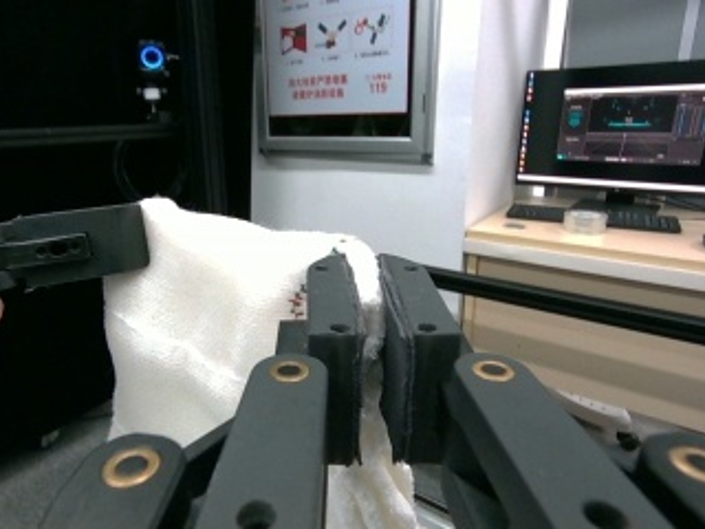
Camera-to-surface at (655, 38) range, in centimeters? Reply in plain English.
Somewhere near 151 centimetres.
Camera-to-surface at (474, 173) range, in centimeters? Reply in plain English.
Somewhere near 132 centimetres.
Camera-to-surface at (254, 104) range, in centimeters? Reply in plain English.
Somewhere near 159 centimetres.
